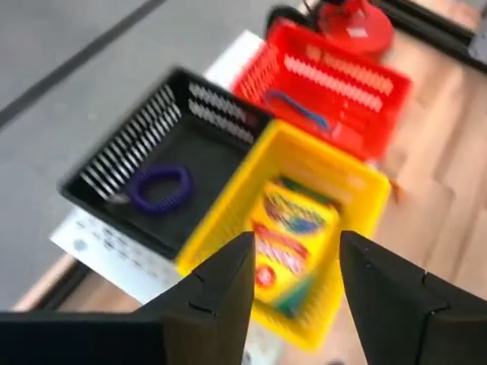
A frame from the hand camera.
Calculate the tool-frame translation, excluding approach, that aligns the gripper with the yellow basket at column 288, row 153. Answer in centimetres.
The alignment correction needed for the yellow basket at column 288, row 153 in the gripper's frame is 0.7 centimetres right and 2.1 centimetres down.
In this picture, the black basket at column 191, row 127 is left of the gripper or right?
To reach the black basket at column 191, row 127, the hand has to go left.
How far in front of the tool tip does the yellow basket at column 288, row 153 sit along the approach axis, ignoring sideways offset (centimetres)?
The approach-axis offset between the TCP and the yellow basket at column 288, row 153 is 20.1 centimetres.
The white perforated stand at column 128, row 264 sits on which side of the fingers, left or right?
To reach the white perforated stand at column 128, row 264, the hand has to go left.
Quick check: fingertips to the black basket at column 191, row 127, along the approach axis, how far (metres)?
Along the gripper's pointing direction, the black basket at column 191, row 127 lies ahead of the fingertips by 0.243 metres.
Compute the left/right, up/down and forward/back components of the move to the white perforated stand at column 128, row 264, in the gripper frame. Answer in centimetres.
The hand-frame displacement from the fingertips to the white perforated stand at column 128, row 264 is 13.1 centimetres left, 10.3 centimetres down and 14.2 centimetres forward.
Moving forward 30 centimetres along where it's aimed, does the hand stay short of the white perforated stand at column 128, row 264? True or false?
false
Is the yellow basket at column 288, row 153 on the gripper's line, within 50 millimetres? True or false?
true
